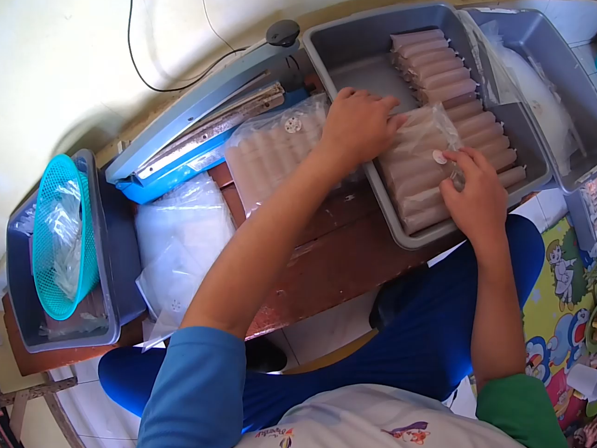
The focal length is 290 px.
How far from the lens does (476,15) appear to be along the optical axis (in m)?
0.342

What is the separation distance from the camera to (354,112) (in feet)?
1.097

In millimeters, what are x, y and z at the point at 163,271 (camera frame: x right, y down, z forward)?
(-266, 94, 508)

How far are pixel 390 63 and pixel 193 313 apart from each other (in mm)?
543

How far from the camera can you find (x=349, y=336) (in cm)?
73.5

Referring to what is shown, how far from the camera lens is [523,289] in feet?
1.133

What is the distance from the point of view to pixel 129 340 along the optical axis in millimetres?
506

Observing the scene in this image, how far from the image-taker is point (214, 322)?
0.282 meters

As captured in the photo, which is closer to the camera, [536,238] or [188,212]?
[536,238]

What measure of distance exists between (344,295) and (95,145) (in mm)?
656

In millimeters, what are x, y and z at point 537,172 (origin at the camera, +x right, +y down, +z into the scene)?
(398, -84, 345)

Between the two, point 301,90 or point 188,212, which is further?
point 188,212

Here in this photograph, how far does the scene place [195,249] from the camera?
1.664ft

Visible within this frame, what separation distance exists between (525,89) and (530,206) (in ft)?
1.507

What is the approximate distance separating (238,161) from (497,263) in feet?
1.281

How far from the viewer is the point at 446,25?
400 millimetres

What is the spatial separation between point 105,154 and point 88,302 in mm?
327

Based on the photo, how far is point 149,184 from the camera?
48.1 centimetres

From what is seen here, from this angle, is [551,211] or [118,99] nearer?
[118,99]

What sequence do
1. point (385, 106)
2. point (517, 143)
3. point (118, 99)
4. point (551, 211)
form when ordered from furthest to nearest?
point (551, 211)
point (118, 99)
point (517, 143)
point (385, 106)

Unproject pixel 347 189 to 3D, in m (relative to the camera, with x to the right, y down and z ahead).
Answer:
(0.083, -0.059, 0.478)

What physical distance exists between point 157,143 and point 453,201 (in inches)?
17.52

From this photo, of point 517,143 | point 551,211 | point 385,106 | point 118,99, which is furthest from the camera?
point 551,211
